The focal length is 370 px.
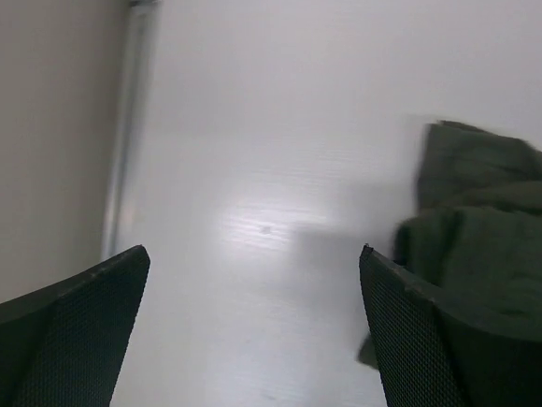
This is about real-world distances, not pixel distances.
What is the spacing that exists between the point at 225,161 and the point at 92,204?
0.175 m

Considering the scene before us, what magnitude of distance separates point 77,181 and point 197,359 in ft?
0.791

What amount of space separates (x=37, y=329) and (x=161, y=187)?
33.5 cm

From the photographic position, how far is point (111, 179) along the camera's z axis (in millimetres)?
422

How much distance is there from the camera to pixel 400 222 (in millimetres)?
350

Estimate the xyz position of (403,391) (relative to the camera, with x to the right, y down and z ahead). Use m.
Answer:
(0.036, 0.052, 0.099)

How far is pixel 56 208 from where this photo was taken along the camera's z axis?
15.24 inches

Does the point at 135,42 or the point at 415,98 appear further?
the point at 135,42

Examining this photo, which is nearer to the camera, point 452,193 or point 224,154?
point 452,193

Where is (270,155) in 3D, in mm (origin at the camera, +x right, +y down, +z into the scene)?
(-1, -49, 379)

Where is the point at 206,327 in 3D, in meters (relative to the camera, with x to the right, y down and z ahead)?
(-0.068, 0.132, 0.381)

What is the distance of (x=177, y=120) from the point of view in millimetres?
402

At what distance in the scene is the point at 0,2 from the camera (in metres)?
0.311

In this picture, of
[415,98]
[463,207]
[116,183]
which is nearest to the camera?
[463,207]

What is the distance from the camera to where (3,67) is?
0.318 m

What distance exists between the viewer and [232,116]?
15.35 inches

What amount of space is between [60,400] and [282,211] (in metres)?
0.297

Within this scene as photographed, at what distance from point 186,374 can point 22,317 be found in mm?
347

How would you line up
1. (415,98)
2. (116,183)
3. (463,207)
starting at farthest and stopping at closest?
1. (116,183)
2. (415,98)
3. (463,207)

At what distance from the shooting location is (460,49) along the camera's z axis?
0.351 metres

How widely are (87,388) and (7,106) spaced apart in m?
0.325

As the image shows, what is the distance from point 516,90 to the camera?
33.9cm
